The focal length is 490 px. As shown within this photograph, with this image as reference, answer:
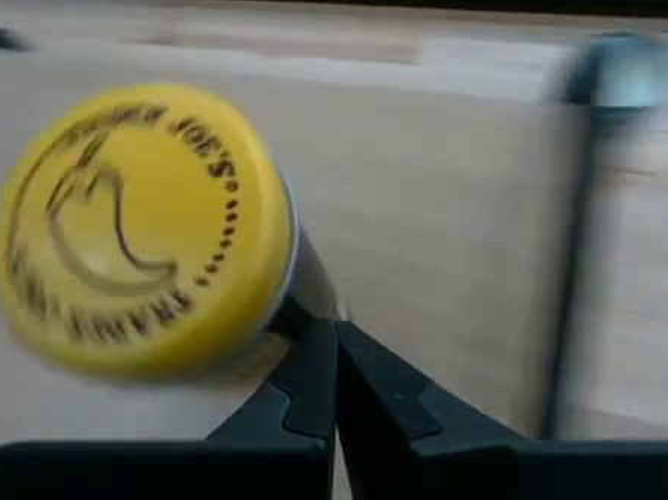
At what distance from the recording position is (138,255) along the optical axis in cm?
9.2

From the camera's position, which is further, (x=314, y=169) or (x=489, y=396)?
(x=314, y=169)

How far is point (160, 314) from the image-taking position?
3.43 inches

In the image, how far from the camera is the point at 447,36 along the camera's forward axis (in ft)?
1.263

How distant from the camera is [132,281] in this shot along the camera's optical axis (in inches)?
3.55

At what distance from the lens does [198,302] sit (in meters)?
0.087

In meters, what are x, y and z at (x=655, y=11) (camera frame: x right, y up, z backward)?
(0.224, 0.168, -0.362)

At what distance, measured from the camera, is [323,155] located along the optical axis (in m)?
0.198

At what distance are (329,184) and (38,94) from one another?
0.163 metres

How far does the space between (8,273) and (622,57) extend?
35.9 cm

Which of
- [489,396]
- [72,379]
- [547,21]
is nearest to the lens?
[489,396]

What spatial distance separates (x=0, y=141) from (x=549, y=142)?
0.249 meters

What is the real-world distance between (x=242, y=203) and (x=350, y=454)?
0.162 feet

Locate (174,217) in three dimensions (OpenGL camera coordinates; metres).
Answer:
(-0.031, 0.006, -0.093)

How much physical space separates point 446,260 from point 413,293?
17 mm

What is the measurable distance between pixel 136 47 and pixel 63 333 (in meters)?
0.418

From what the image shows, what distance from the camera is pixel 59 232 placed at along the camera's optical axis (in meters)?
0.097

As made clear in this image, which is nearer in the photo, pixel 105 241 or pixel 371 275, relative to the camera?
pixel 105 241

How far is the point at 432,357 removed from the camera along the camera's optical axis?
6.54 inches

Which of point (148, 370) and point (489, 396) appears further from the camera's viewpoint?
point (489, 396)

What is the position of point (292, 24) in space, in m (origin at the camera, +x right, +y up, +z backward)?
(-0.036, 0.192, -0.412)

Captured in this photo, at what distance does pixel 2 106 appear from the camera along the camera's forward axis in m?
0.235

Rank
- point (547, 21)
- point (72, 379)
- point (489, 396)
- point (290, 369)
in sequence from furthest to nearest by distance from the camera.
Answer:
point (547, 21), point (72, 379), point (489, 396), point (290, 369)
